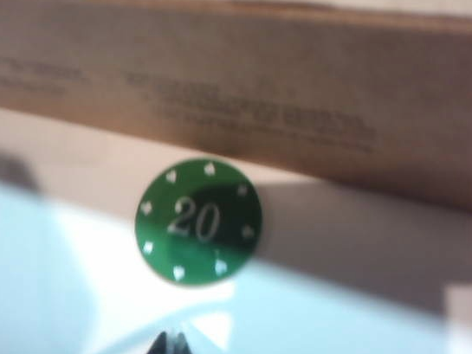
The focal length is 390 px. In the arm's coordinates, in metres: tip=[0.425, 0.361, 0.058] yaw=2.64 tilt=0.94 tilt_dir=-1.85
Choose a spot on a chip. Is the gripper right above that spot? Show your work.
Chip: at (197, 221)
Spot straight below the gripper: (190, 333)
Offset right in the picture ≈ 0.002 m
Offset up in the picture ≈ 0.030 m
Picture right, in the arm's axes = (cos(yaw), sin(yaw)) = (cos(2.64), sin(2.64)) = (-0.877, 0.481)
Picture up, in the arm's axes = (-sin(yaw), cos(yaw)) = (-0.481, -0.877)
Move = offset right * picture right + offset up * picture up = 0.002 * (-0.877, 0.481) + 0.030 * (-0.481, -0.877) = (-0.016, -0.025) m
Goal = tip + move = (0.425, 0.361) + (-0.016, -0.025) = (0.409, 0.336) m
Distance to move = sqrt((-0.016)^2 + (-0.025)^2) = 0.030 m
Lined up (within 0.02 m)? 0.030 >= 0.02, so no
